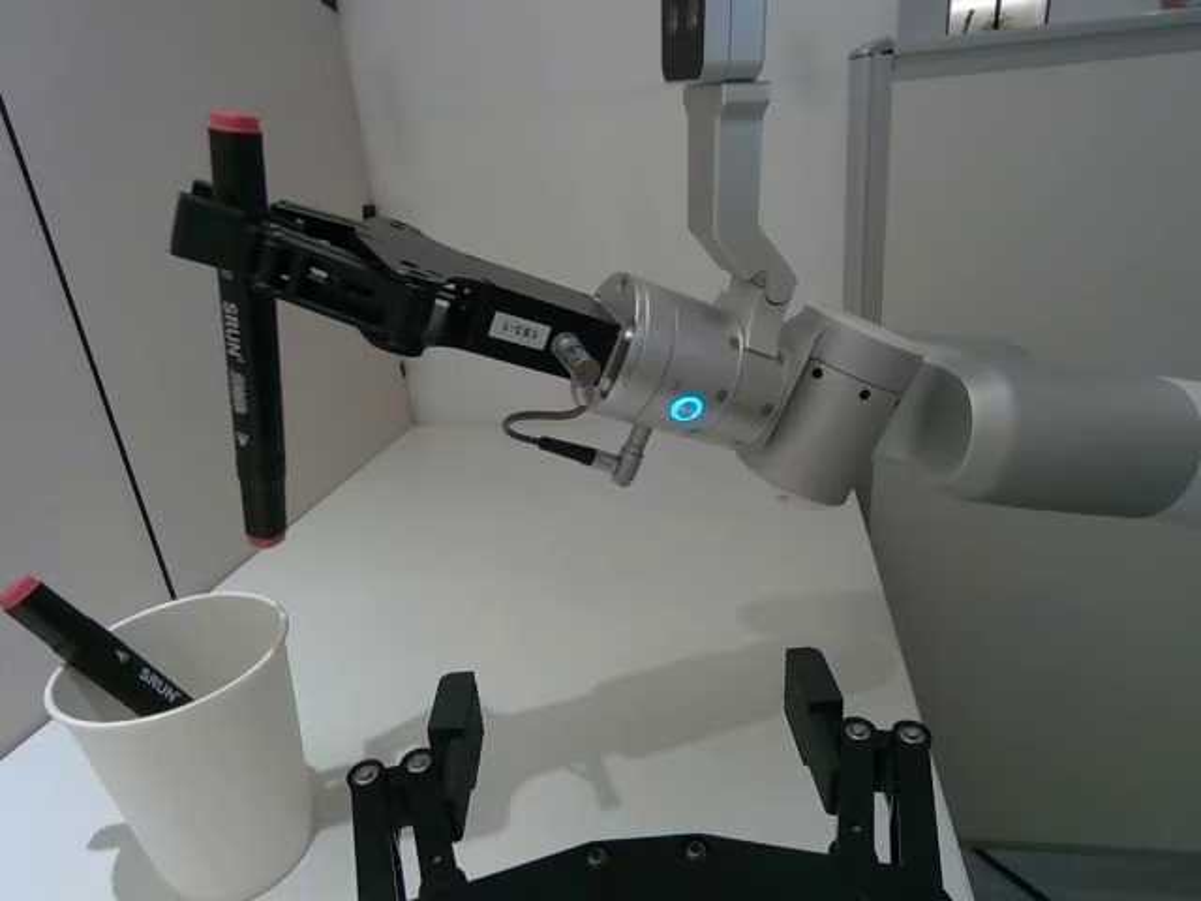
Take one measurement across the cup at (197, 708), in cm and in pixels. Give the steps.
True size ≈ 13.2 cm
Edges: (133, 615), (299, 857)
Size in pixels = √((299 - 133)² + (857 - 615)²) = 293 px
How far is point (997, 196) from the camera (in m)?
0.671
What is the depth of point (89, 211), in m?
0.465
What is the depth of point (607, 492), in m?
0.708
